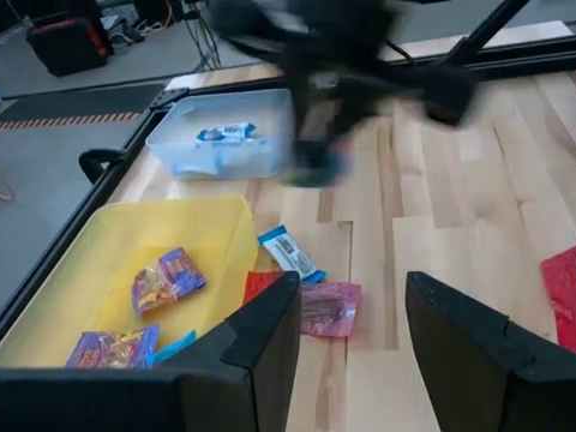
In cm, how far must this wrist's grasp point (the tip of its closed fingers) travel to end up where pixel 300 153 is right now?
17.1

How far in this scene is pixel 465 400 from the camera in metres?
0.070

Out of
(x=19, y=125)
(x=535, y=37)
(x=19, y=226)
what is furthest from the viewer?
(x=19, y=125)

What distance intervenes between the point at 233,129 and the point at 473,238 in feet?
1.266

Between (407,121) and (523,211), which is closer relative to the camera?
(523,211)

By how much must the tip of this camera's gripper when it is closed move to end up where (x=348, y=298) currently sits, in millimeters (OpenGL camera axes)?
(38, -56, -250)

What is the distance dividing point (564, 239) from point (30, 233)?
93.33 inches

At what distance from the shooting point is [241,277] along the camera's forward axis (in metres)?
0.383

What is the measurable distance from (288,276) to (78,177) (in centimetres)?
262.8

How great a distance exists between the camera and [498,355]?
2.33 inches

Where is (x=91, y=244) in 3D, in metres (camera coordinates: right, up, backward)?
(-0.216, -0.031, -0.446)

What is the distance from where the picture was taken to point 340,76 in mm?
241

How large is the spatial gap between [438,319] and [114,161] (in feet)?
2.044

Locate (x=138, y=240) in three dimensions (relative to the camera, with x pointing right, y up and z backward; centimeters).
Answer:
(-17.8, -3.0, -48.1)

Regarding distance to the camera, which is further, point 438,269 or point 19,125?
point 19,125

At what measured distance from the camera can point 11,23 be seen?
5.126 meters

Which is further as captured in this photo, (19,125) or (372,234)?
(19,125)

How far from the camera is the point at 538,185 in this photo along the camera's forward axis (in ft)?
1.326

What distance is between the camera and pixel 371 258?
0.392 m

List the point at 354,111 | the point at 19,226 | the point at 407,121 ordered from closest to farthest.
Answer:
the point at 354,111, the point at 407,121, the point at 19,226

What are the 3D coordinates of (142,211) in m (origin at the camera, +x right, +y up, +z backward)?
(-0.162, 0.005, -0.450)

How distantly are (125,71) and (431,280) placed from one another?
398.7 centimetres

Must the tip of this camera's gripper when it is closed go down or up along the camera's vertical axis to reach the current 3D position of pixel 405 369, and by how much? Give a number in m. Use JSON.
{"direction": "down", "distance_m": 0.103}

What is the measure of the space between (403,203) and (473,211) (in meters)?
0.075

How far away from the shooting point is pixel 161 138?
22.01 inches

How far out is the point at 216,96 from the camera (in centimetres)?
60.5

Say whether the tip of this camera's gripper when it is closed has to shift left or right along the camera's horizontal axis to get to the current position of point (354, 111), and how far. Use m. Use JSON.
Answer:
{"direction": "right", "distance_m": 0.024}
